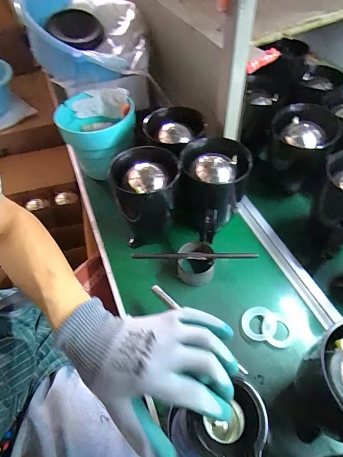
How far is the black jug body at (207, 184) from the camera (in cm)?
60.0
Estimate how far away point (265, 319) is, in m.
0.517
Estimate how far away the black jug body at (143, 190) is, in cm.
60.1
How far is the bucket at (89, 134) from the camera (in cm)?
76.0
